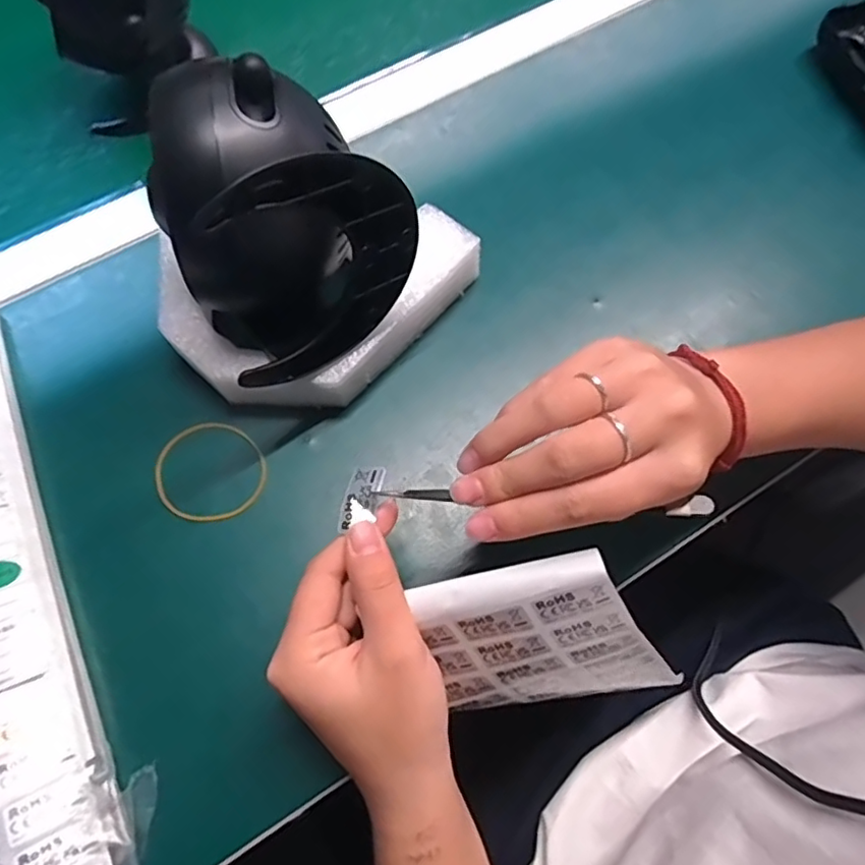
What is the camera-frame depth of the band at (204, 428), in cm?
34.2
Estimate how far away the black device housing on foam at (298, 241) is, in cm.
28.8
